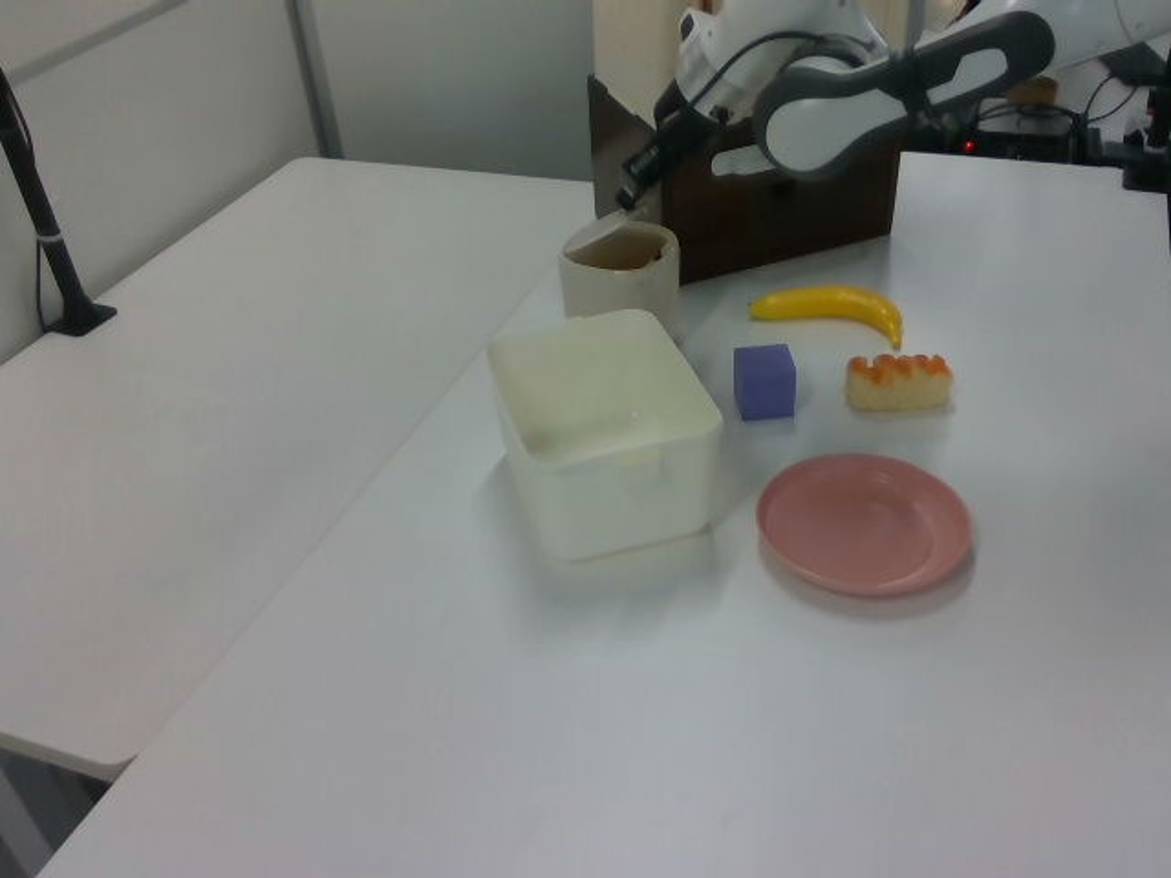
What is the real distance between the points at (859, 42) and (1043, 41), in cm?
18.5
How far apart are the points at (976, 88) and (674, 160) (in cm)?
35.2
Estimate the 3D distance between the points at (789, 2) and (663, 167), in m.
0.25
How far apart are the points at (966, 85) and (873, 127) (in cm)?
8.3
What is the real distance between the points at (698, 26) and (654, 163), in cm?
14.4
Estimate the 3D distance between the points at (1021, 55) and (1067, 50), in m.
0.04
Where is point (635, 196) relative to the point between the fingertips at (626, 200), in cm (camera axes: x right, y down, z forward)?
1.0, 0.0, -2.0
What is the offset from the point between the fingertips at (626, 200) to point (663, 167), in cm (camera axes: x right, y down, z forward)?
3.7, -1.9, -7.8
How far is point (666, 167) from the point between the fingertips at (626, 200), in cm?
9.2
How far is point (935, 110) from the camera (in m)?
0.95
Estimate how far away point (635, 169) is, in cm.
117.7
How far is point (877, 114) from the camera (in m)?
0.96
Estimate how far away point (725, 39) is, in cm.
106.1
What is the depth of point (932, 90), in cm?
93.5
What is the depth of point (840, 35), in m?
1.03
